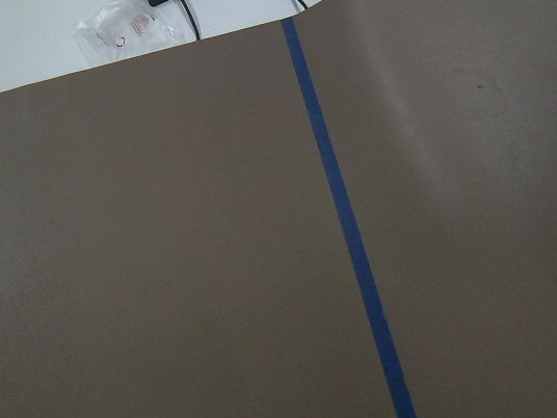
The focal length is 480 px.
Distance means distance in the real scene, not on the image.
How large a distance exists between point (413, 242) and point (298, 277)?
0.254ft

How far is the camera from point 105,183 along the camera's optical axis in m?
0.363

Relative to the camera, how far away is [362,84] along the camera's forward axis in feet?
1.223

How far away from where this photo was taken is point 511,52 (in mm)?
369

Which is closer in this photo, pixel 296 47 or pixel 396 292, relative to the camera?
pixel 396 292

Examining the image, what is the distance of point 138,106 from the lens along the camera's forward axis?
391mm

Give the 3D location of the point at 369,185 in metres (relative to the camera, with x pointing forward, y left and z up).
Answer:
(0.336, -0.063, 0.016)

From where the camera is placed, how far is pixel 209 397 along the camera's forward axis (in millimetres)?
289

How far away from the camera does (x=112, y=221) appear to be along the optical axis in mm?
349

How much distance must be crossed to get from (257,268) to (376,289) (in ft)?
0.257

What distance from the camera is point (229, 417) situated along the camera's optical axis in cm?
28.3

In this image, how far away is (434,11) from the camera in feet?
1.296

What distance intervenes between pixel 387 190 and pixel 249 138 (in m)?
0.109

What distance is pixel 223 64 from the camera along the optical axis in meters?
0.398

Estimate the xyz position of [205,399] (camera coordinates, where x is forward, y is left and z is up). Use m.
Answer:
(0.289, 0.044, -0.115)

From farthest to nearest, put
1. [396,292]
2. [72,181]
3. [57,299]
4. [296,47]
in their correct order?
[296,47]
[72,181]
[57,299]
[396,292]

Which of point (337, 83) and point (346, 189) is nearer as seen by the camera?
point (346, 189)

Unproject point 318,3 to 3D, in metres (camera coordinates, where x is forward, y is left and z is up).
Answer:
(0.406, -0.033, 0.171)

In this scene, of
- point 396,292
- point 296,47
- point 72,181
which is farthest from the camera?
point 296,47

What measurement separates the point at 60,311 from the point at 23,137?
15.8 cm

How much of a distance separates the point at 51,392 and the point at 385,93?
31.1 centimetres

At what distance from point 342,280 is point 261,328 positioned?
6.0 centimetres

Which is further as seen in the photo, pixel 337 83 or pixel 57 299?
pixel 337 83
